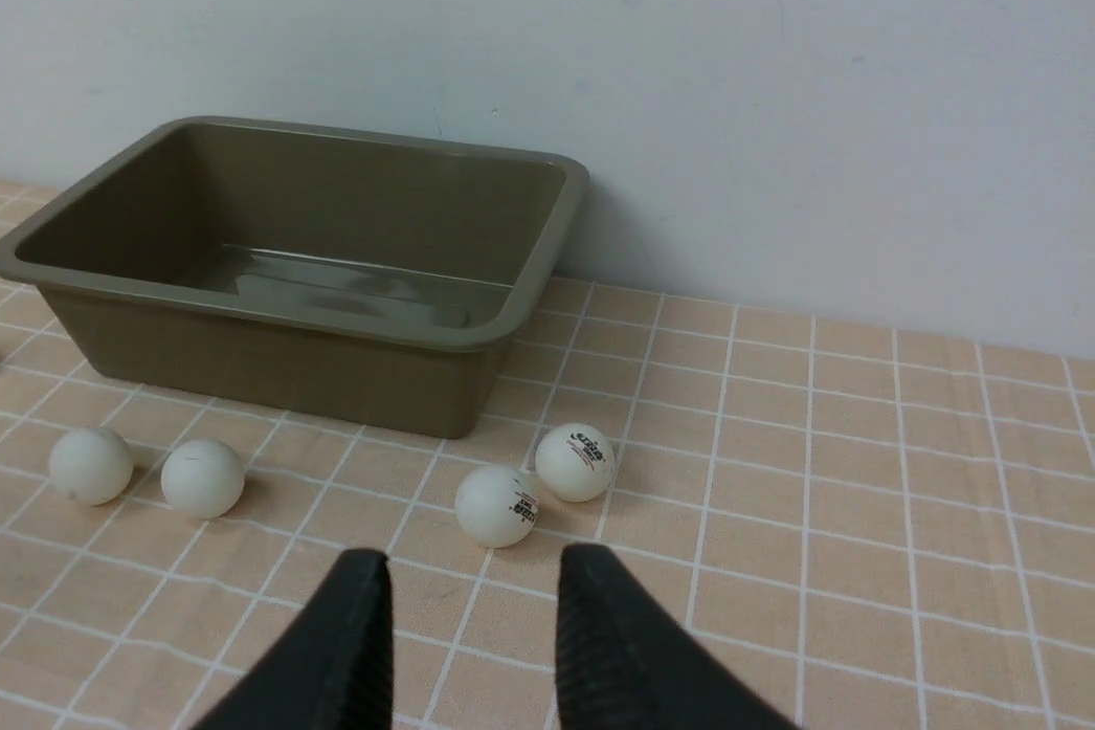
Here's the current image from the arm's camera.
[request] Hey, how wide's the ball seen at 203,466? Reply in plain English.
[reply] Side to side, the width of the ball seen at 203,466 is about 1.6 in.
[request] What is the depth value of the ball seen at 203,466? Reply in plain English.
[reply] The camera is separated from the ball seen at 203,466 by 18.5 in.
